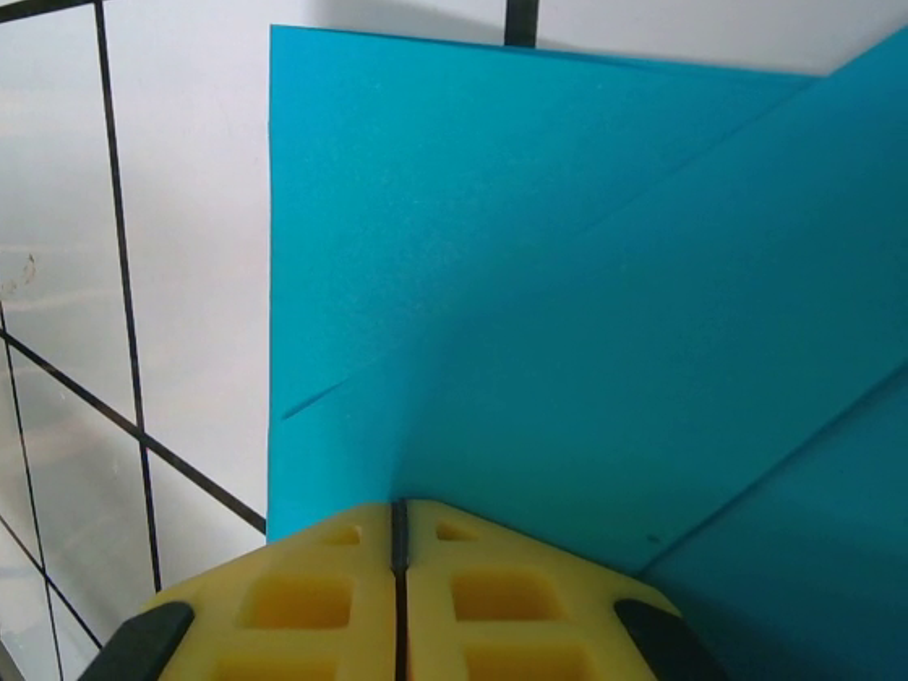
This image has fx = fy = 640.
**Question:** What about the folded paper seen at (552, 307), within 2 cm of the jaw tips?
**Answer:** no

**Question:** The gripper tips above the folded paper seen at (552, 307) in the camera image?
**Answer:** no

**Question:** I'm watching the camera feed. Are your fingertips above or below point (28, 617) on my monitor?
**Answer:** above

